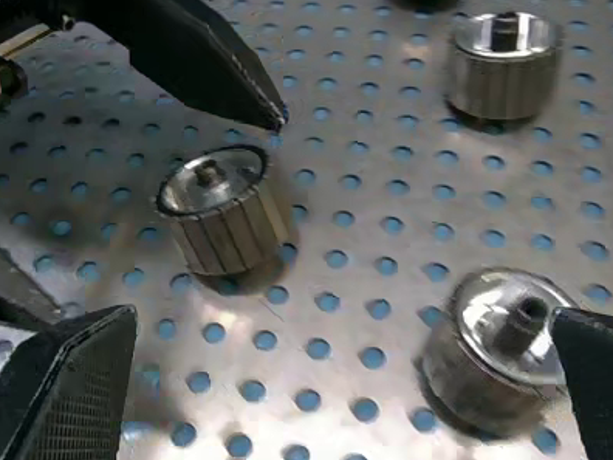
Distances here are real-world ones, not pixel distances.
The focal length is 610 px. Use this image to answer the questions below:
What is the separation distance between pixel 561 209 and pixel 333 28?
113 mm

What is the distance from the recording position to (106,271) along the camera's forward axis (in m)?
0.18

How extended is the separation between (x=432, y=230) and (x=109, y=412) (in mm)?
124

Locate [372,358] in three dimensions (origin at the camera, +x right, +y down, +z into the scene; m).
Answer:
(0.018, 0.034, 0.162)

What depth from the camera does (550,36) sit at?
206 mm

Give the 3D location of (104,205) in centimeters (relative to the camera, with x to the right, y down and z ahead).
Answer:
(-6.6, -0.8, 19.6)

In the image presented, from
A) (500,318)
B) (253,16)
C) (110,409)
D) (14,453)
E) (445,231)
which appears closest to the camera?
(14,453)

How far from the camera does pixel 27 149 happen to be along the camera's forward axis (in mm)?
214

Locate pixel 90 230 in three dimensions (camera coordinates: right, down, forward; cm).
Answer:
(-6.8, 0.0, 19.0)

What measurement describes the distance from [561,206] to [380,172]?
56 millimetres

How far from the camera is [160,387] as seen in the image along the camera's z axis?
15.8 cm

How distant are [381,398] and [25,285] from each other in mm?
91

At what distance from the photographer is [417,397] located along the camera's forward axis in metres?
0.15

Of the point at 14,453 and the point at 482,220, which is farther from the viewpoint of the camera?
the point at 482,220

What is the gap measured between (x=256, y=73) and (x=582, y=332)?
0.336 feet

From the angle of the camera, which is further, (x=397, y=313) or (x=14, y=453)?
(x=397, y=313)

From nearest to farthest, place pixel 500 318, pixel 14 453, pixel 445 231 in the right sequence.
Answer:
pixel 14 453 < pixel 500 318 < pixel 445 231

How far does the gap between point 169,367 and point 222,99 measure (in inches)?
2.91

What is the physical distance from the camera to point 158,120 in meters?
0.22

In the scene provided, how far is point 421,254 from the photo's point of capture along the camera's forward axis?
181 millimetres

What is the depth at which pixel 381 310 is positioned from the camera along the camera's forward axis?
170mm

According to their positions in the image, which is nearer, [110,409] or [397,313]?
[110,409]

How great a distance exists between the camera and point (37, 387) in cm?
6.8
